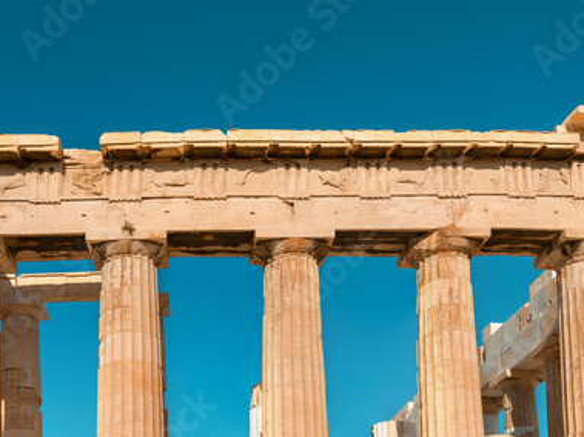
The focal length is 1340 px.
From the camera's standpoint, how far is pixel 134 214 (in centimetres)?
2881

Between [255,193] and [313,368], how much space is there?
4.01 meters

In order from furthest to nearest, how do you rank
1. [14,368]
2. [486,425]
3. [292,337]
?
[486,425] → [14,368] → [292,337]

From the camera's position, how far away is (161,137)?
28.8 meters

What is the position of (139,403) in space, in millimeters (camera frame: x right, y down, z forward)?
(-3186, 3880, 27800)

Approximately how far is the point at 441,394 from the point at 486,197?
175 inches

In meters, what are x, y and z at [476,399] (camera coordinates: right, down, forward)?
(3.90, 3.83, 28.63)

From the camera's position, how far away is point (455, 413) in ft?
93.5

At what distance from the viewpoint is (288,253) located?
29.0m

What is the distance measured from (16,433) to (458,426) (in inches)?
472

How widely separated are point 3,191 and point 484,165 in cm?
1057

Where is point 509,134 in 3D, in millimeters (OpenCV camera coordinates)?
(4717, -1827, 29637)

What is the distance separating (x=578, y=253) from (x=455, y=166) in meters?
3.29

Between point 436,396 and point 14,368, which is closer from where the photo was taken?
point 436,396

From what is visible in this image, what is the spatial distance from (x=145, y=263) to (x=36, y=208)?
8.79 feet

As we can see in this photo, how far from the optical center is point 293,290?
94.3 ft

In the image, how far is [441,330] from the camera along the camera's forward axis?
1143 inches

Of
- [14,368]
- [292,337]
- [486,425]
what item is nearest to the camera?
[292,337]

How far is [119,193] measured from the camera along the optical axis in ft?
94.8

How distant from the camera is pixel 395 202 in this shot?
96.4 ft

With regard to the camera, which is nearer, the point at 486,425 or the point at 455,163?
the point at 455,163

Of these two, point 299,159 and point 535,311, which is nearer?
point 299,159

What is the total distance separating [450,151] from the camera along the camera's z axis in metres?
29.6
